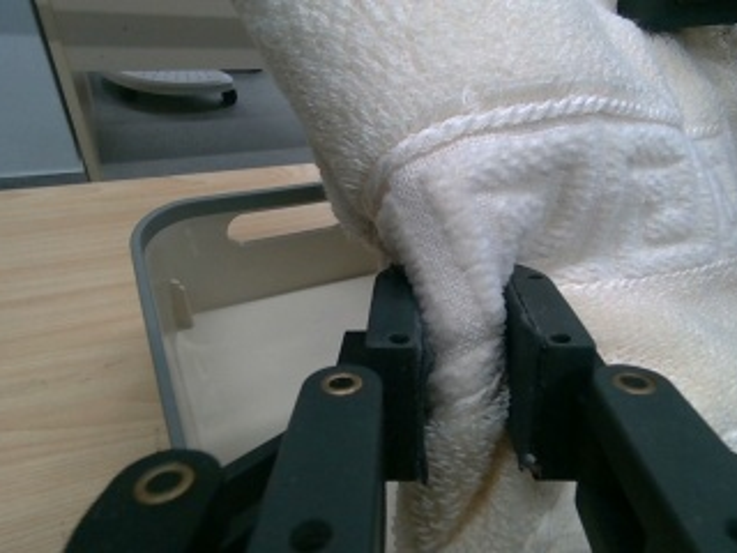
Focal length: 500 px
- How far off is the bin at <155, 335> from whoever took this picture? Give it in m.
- 0.232 m
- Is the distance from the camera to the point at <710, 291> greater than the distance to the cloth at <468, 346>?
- yes
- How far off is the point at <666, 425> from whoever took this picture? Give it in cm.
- 5.8 cm
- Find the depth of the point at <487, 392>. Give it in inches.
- 3.4 in
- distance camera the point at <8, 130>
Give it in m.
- 1.194 m
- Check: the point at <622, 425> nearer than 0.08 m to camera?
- yes
